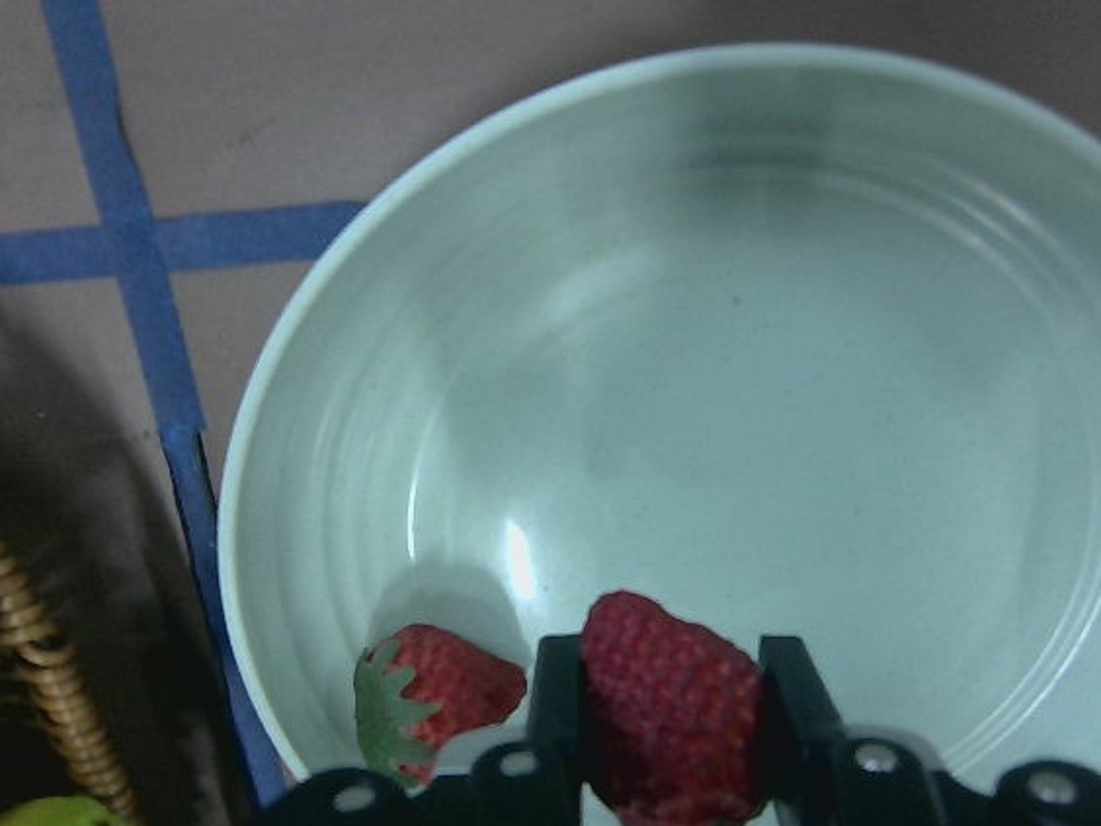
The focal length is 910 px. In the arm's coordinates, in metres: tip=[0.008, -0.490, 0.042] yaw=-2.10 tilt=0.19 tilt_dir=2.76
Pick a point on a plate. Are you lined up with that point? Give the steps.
Plate: at (813, 342)
Where the gripper would land: (674, 687)
Error right in the picture ≈ 0.029 m
Error up in the picture ≈ 0.052 m
Picture right, in the arm's axes = (cos(yaw), sin(yaw)) = (cos(-2.10), sin(-2.10)) = (-0.505, -0.863)
Picture up, in the arm's axes = (-sin(yaw), cos(yaw)) = (0.863, -0.505)
Move = error right × picture right + error up × picture up = 0.029 × (-0.505, -0.863) + 0.052 × (0.863, -0.505) = (0.030, -0.051) m
New position = tip + move = (0.008, -0.490) + (0.030, -0.051) = (0.038, -0.541) m
Length of the move = √(0.030² + (-0.051)²) = 0.059 m
Lined up (within 0.02 m)? 0.059 ≥ 0.02, so no
